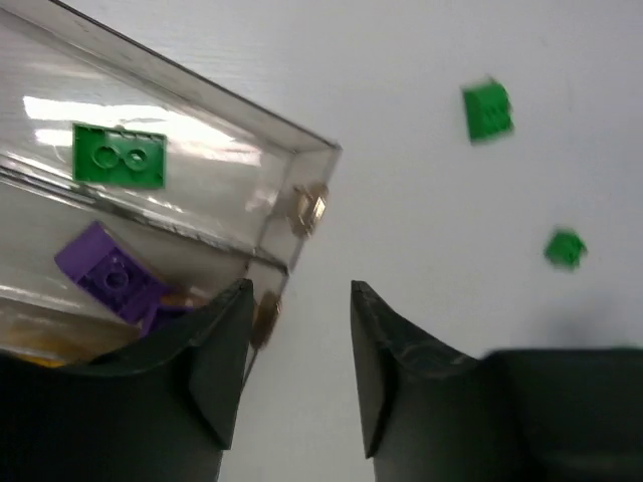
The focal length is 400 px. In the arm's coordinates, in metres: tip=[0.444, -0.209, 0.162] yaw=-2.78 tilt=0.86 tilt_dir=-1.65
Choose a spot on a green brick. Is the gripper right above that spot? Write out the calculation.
Green brick: at (119, 156)
Where the gripper would land: (217, 244)
Gap right in the image ≈ -0.060 m
Gap up in the image ≈ 0.057 m
Image right, in the arm's axes = (cos(yaw), sin(yaw)) = (cos(-2.78), sin(-2.78)) = (-0.935, -0.354)
Image up, in the arm's axes = (-sin(yaw), cos(yaw)) = (0.354, -0.935)
Move = gap right · image right + gap up · image up = -0.060 · (-0.935, -0.354) + 0.057 · (0.354, -0.935) = (0.076, -0.032) m
Target = tip + move = (0.444, -0.209) + (0.076, -0.032) = (0.520, -0.241) m
Length of the move = √(0.076² + (-0.032)²) = 0.082 m
Lined up (within 0.02 m)? 0.082 ≥ 0.02, so no
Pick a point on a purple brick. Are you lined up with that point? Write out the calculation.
Purple brick: at (111, 279)
Where the gripper would land: (217, 244)
Gap right in the image ≈ -0.068 m
Gap up in the image ≈ -0.015 m
Image right, in the arm's axes = (cos(yaw), sin(yaw)) = (cos(-2.78), sin(-2.78)) = (-0.935, -0.354)
Image up, in the arm's axes = (-sin(yaw), cos(yaw)) = (0.354, -0.935)
Move = gap right · image right + gap up · image up = -0.068 · (-0.935, -0.354) + (-0.015) · (0.354, -0.935) = (0.058, 0.038) m
Target = tip + move = (0.444, -0.209) + (0.058, 0.038) = (0.502, -0.171) m
Length of the move = √(0.058² + 0.038²) = 0.069 m
Lined up (within 0.02 m)? 0.069 ≥ 0.02, so no
